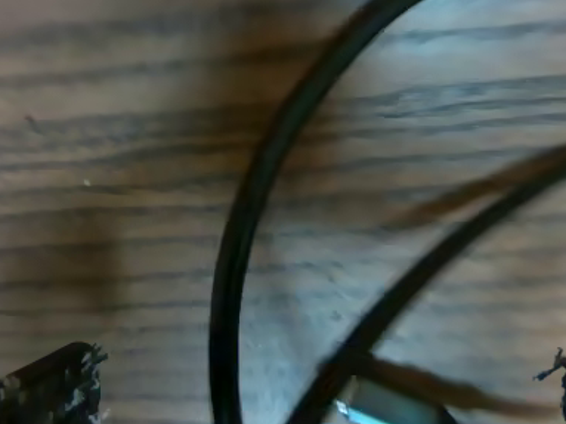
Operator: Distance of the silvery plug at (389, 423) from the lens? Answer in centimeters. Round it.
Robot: 11 centimeters.
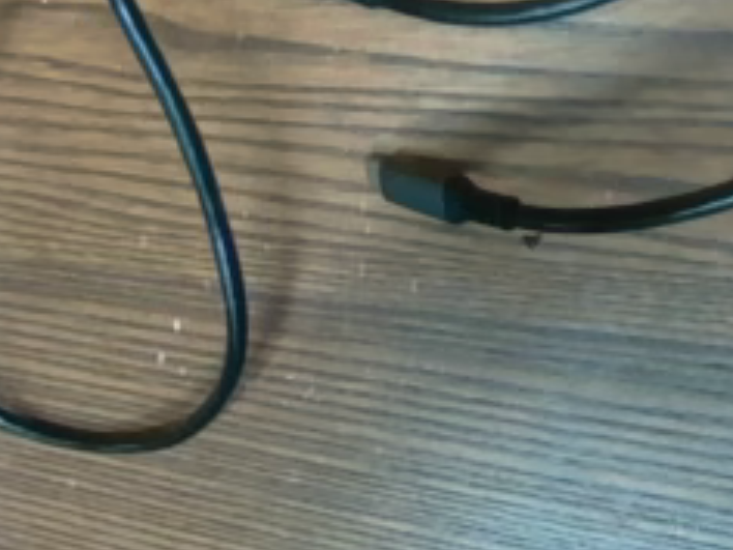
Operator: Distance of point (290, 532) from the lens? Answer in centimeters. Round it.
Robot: 26 centimeters.
